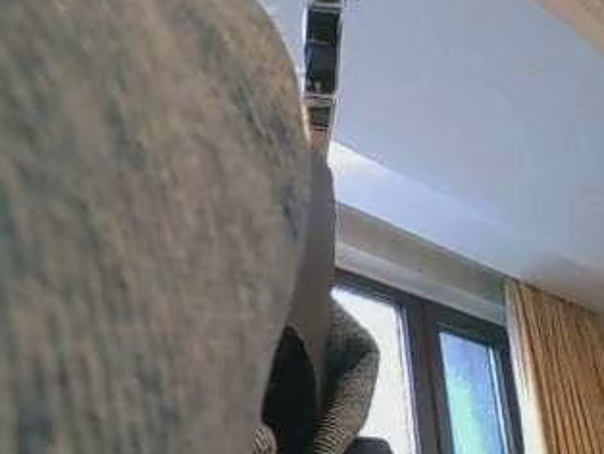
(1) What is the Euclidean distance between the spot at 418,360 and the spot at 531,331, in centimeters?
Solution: 44
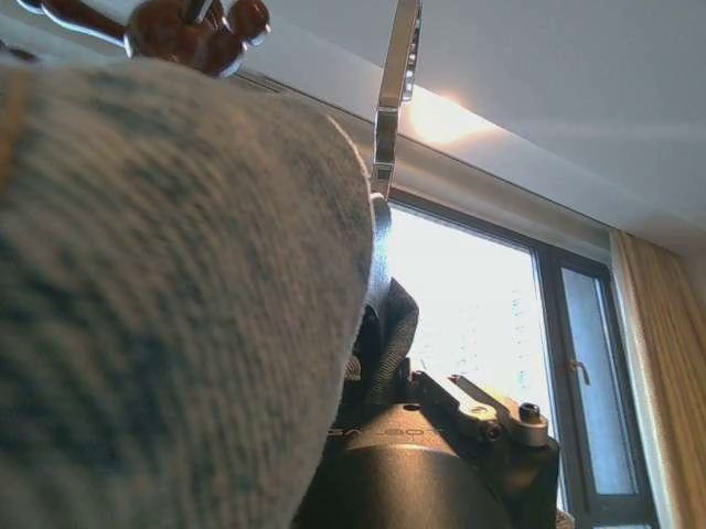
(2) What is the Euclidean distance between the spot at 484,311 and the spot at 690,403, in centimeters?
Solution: 104
